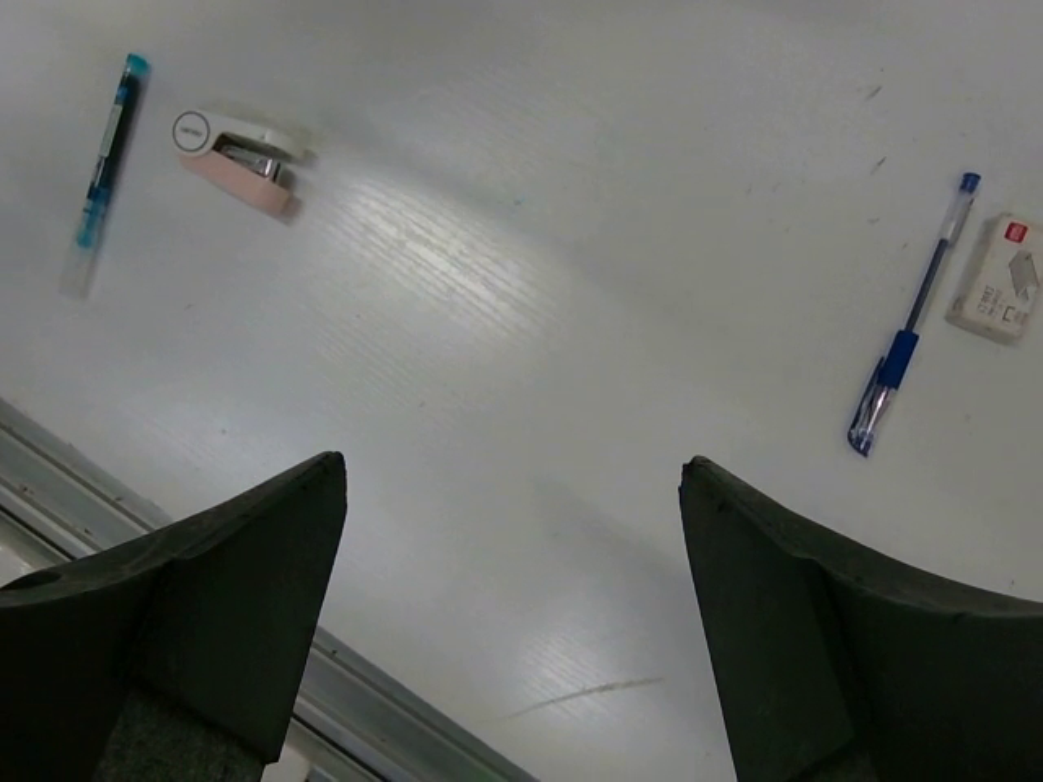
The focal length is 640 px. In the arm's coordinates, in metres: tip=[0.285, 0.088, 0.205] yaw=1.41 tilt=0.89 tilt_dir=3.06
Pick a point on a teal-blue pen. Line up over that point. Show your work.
Teal-blue pen: pixel (103, 155)
Where the gripper would land: (563, 428)
Gap right in the image: about -0.259 m
Gap up in the image: about 0.153 m
Image right, in the arm's axes = (cos(yaw), sin(yaw)) = (cos(1.41), sin(1.41)) = (0.160, 0.987)
Image up, in the arm's axes = (-sin(yaw), cos(yaw)) = (-0.987, 0.160)
Move = gap right * image right + gap up * image up = -0.259 * (0.160, 0.987) + 0.153 * (-0.987, 0.160) = (-0.192, -0.231) m
Goal = tip + move = (0.285, 0.088) + (-0.192, -0.231) = (0.093, -0.143) m
Distance to move = sqrt((-0.192)^2 + (-0.231)^2) = 0.300 m
Lined up before the move (within 0.02 m)? 0.300 >= 0.02, so no
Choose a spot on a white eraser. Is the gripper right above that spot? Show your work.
White eraser: pixel (998, 281)
Where the gripper would land: (563, 428)
Gap right in the image: about 0.210 m
Gap up in the image: about 0.073 m
Image right, in the arm's axes = (cos(yaw), sin(yaw)) = (cos(1.41), sin(1.41)) = (0.160, 0.987)
Image up, in the arm's axes = (-sin(yaw), cos(yaw)) = (-0.987, 0.160)
Move = gap right * image right + gap up * image up = 0.210 * (0.160, 0.987) + 0.073 * (-0.987, 0.160) = (-0.038, 0.219) m
Goal = tip + move = (0.285, 0.088) + (-0.038, 0.219) = (0.247, 0.307) m
Distance to move = sqrt((-0.038)^2 + 0.219^2) = 0.222 m
Lined up (within 0.02 m)? 0.222 >= 0.02, so no
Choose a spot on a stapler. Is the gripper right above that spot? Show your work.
Stapler: pixel (245, 155)
Where the gripper would land: (563, 428)
Gap right in the image: about -0.166 m
Gap up in the image: about 0.144 m
Image right, in the arm's axes = (cos(yaw), sin(yaw)) = (cos(1.41), sin(1.41)) = (0.160, 0.987)
Image up, in the arm's axes = (-sin(yaw), cos(yaw)) = (-0.987, 0.160)
Move = gap right * image right + gap up * image up = -0.166 * (0.160, 0.987) + 0.144 * (-0.987, 0.160) = (-0.169, -0.141) m
Goal = tip + move = (0.285, 0.088) + (-0.169, -0.141) = (0.116, -0.053) m
Distance to move = sqrt((-0.169)^2 + (-0.141)^2) = 0.220 m
Lined up (within 0.02 m)? 0.220 >= 0.02, so no
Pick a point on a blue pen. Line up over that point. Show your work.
Blue pen: pixel (913, 318)
Where the gripper would land: (563, 428)
Gap right in the image: about 0.176 m
Gap up in the image: about 0.056 m
Image right, in the arm's axes = (cos(yaw), sin(yaw)) = (cos(1.41), sin(1.41)) = (0.160, 0.987)
Image up, in the arm's axes = (-sin(yaw), cos(yaw)) = (-0.987, 0.160)
Move = gap right * image right + gap up * image up = 0.176 * (0.160, 0.987) + 0.056 * (-0.987, 0.160) = (-0.027, 0.183) m
Goal = tip + move = (0.285, 0.088) + (-0.027, 0.183) = (0.258, 0.271) m
Distance to move = sqrt((-0.027)^2 + 0.183^2) = 0.185 m
Lined up before the move (within 0.02 m)? 0.185 >= 0.02, so no
